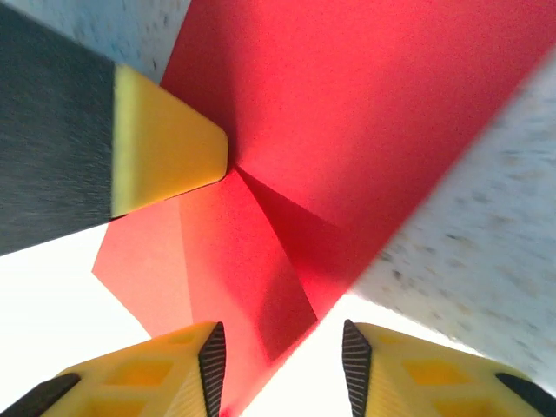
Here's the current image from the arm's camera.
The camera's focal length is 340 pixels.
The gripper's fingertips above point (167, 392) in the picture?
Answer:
yes
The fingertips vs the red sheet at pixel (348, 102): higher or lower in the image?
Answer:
lower
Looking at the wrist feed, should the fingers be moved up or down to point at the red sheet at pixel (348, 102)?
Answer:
up
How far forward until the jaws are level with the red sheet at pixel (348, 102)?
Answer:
3.1 cm
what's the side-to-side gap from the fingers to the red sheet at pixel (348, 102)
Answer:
1.8 cm right
